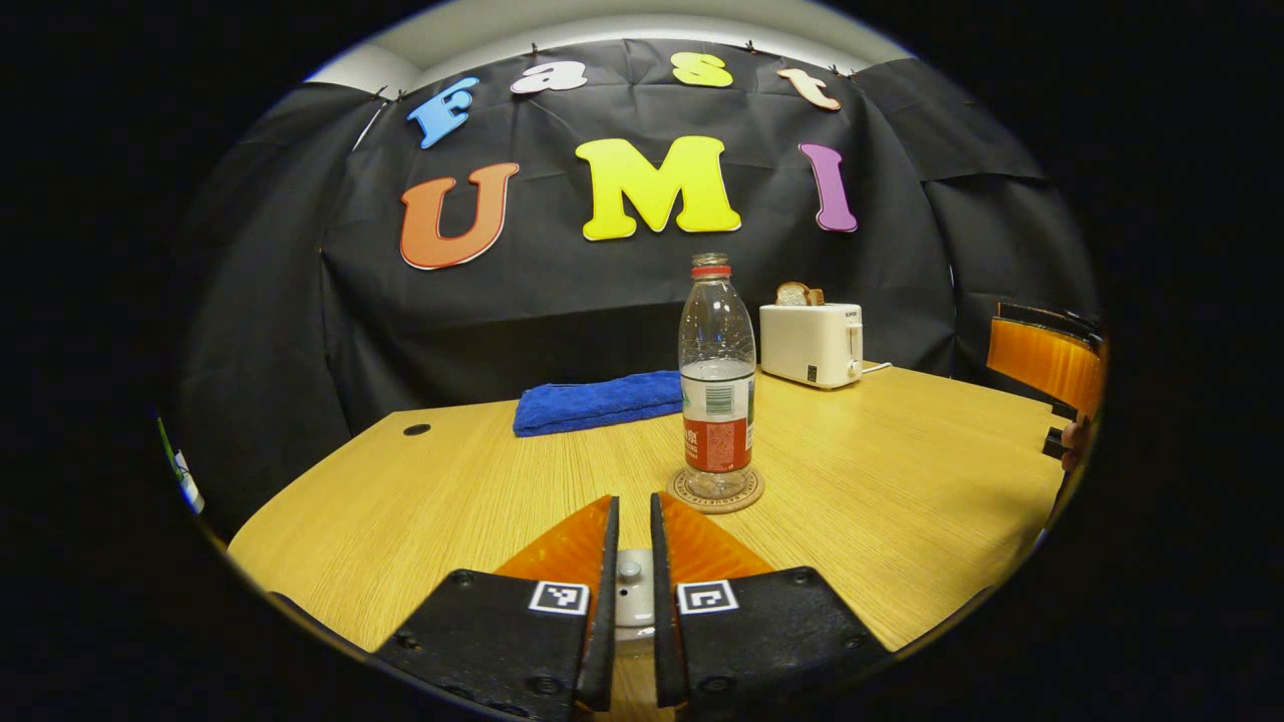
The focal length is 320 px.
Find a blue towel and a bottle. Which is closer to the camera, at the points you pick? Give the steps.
Blue towel: at (559, 407), depth ≈ 47.3 cm
Bottle: at (715, 334), depth ≈ 21.5 cm
Comparison: 21.5 < 47.3
Closer to the camera: bottle
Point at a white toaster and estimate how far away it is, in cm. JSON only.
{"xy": [814, 334], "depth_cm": 47.1}
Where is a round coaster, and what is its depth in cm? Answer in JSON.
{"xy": [728, 504], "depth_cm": 23.8}
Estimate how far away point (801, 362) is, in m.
0.51
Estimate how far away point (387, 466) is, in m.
0.32
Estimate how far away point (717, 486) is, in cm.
24.5
